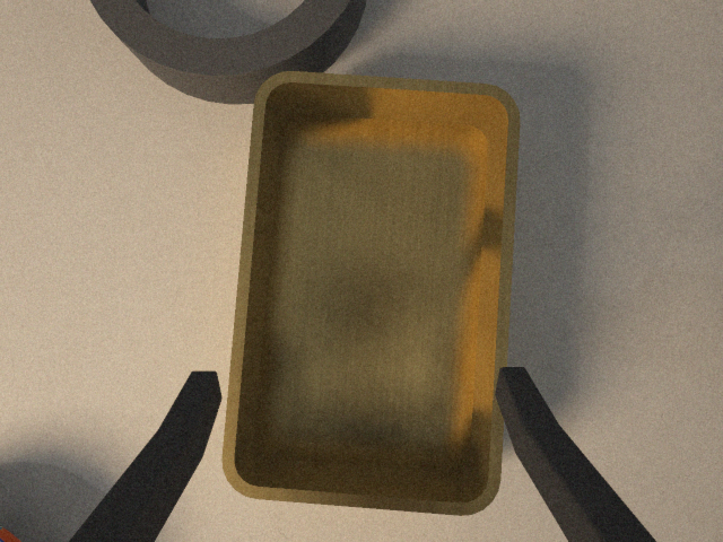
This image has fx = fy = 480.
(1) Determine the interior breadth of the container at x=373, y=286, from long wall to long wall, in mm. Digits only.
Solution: 78
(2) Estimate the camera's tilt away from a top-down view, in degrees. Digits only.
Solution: 4
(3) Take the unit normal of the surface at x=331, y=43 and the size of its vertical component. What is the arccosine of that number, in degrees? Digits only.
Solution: 90
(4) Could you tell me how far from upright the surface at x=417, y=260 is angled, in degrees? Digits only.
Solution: 90
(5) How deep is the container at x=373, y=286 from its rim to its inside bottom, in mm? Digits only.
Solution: 27
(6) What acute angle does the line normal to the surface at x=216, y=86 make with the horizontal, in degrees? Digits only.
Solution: 0
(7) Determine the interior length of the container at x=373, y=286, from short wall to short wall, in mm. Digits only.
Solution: 128
